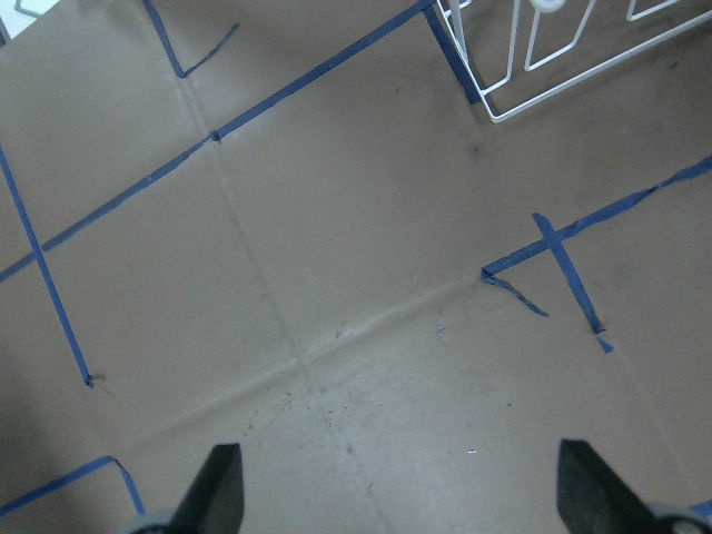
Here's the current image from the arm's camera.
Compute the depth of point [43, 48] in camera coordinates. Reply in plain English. Close to 57.6 centimetres.
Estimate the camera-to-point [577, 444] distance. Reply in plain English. 13.8 centimetres.
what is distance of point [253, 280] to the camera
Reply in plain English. Depth: 50.5 centimetres.
